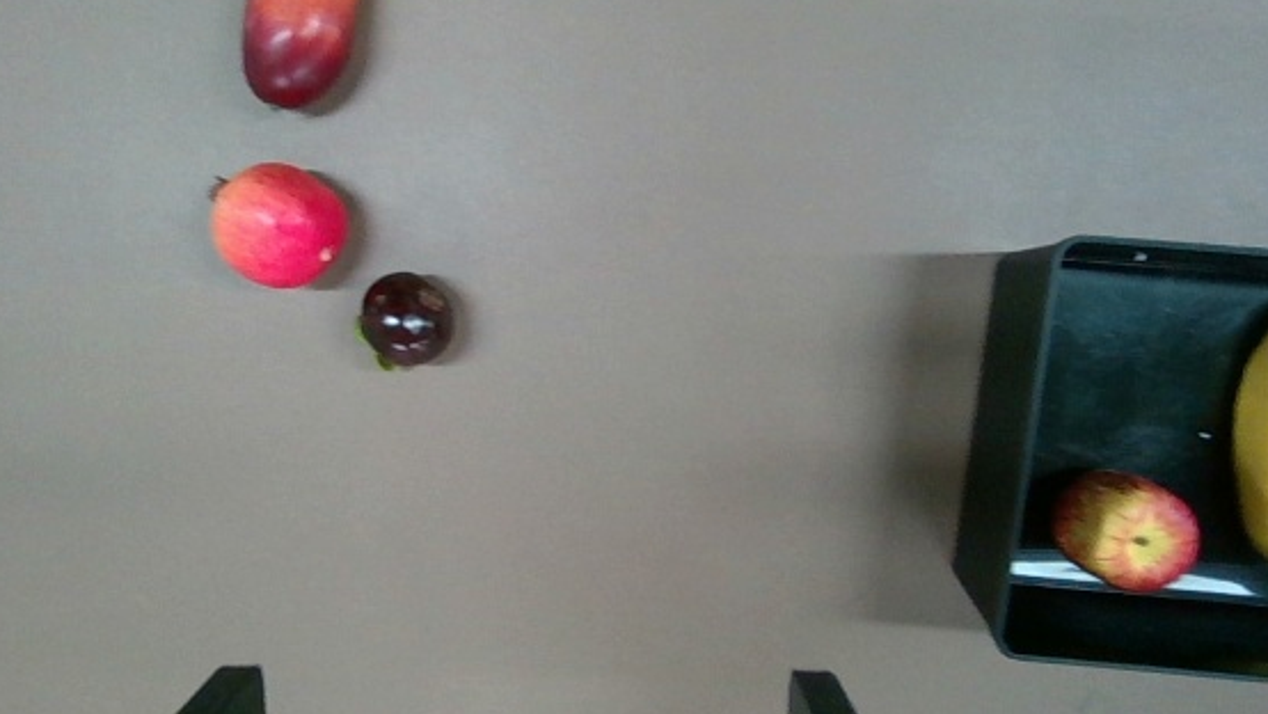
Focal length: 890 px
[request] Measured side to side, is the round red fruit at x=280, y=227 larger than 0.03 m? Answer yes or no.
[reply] yes
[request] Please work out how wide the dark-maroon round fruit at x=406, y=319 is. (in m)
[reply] 0.058
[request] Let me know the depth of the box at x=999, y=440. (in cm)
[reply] 53.4
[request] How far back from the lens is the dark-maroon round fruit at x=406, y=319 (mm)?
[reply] 552
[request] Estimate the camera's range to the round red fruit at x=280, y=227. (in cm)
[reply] 53.6
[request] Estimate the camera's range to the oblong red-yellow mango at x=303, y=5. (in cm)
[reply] 52.5
